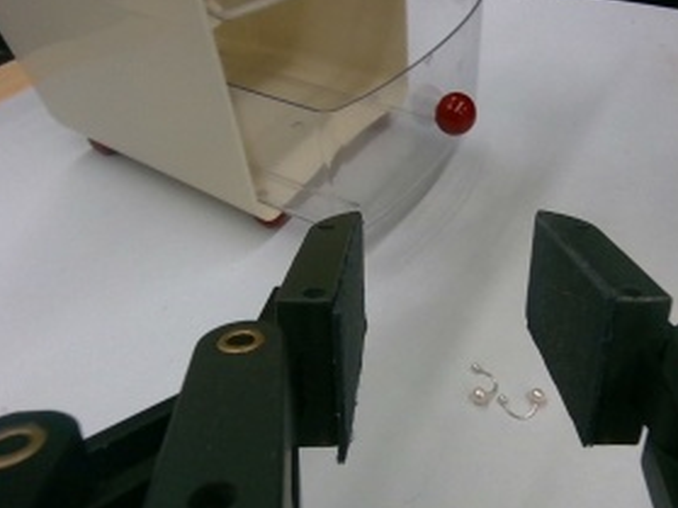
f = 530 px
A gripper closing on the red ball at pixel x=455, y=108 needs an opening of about 0.016 metres.
